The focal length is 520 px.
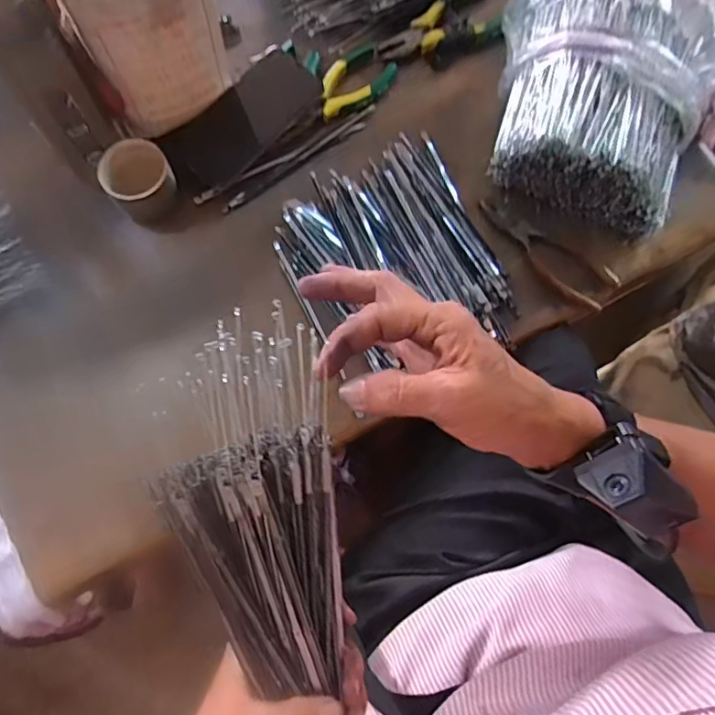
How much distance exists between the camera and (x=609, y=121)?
1.590 ft

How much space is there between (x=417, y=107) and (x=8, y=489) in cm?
55.8

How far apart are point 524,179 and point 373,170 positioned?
0.483 feet

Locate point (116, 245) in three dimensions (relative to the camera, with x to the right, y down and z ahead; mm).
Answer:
(-244, -111, 529)

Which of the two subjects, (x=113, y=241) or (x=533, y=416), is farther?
(x=113, y=241)

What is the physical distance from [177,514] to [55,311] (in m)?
0.373

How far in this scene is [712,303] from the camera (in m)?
0.655

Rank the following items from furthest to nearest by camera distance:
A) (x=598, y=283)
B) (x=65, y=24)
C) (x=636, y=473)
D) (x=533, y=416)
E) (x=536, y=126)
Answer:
(x=598, y=283)
(x=536, y=126)
(x=65, y=24)
(x=533, y=416)
(x=636, y=473)

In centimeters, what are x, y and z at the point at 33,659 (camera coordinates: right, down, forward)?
(-65.9, 61.5, 98.1)

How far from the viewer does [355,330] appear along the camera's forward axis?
26.4 centimetres

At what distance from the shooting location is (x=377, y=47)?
23.13 inches

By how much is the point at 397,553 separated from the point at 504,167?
14.73 inches

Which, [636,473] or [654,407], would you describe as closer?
[636,473]

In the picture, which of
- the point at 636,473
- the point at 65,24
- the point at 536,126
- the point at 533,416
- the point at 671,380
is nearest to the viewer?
the point at 636,473

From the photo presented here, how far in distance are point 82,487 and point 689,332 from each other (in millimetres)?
699

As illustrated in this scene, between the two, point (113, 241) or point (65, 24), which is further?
point (113, 241)

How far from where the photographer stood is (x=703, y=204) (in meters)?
0.589

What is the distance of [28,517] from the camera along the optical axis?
0.463 meters

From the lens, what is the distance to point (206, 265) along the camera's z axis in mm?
548

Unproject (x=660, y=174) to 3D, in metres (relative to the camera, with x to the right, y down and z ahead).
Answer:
(0.282, -0.168, 0.515)

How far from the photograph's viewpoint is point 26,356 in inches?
19.93

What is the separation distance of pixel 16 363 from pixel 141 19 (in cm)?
32.7

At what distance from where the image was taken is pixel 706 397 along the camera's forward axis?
63.3 centimetres
